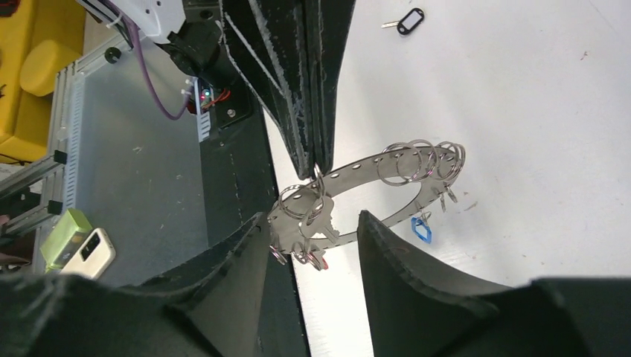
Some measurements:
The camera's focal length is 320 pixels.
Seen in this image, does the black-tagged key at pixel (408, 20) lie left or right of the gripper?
right

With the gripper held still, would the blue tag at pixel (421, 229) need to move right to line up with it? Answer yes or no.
no

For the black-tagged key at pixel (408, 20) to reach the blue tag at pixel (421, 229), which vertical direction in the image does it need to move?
down

